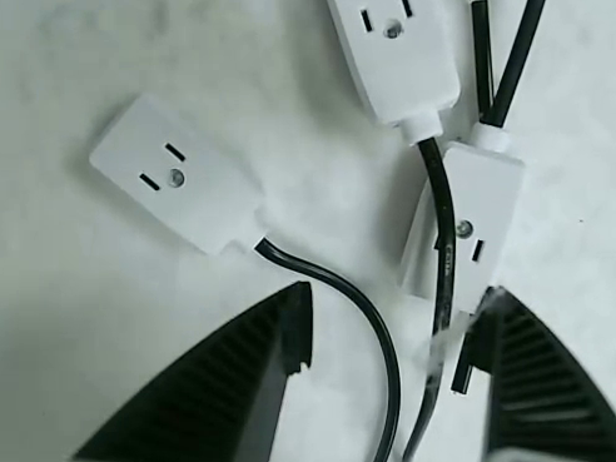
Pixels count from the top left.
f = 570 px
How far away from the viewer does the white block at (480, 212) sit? roughly 6.7in
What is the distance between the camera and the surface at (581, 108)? roughly 7.2in
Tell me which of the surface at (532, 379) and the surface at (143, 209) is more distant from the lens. the surface at (143, 209)
